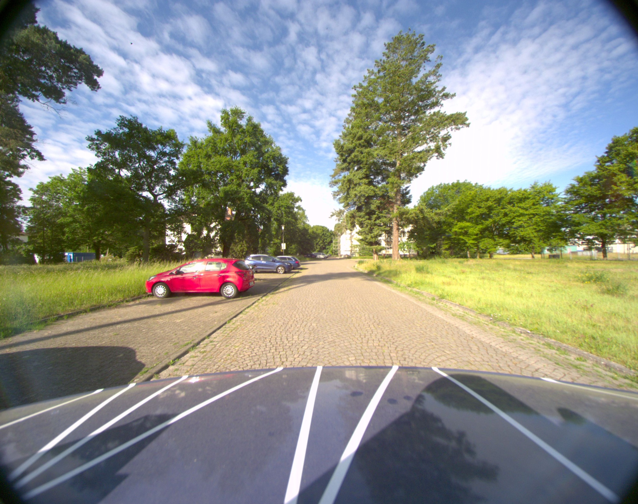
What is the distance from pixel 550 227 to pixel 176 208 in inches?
1831

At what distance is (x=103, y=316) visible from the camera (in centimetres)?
649

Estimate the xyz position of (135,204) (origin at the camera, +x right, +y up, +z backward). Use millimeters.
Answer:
(-19733, 5307, -23865)

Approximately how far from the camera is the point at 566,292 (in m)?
8.17

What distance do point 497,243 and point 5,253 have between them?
231 feet

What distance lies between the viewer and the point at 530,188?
104ft

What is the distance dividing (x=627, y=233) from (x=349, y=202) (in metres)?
25.6

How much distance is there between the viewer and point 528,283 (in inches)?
412

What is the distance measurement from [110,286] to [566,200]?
1456 inches

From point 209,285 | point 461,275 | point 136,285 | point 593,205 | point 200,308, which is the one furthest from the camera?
point 593,205

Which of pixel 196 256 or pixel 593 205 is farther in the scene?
pixel 196 256

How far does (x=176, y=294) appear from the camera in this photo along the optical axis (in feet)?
26.8

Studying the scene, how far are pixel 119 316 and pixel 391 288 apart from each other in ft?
33.8

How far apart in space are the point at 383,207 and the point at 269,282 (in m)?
22.6

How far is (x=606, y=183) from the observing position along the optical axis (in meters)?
21.3

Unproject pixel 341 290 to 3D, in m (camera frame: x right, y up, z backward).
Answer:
(0.92, -1.59, -9.80)

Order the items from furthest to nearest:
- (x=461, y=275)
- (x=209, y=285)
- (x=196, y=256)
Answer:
(x=196, y=256)
(x=461, y=275)
(x=209, y=285)

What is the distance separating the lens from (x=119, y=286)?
28.2 feet

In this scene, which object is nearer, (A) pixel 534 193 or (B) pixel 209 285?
(B) pixel 209 285

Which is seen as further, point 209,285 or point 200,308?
point 209,285

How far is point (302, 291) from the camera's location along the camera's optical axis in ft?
33.0

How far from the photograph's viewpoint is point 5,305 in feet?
17.7

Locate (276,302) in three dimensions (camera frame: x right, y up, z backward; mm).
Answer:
(-1557, -1731, -8035)
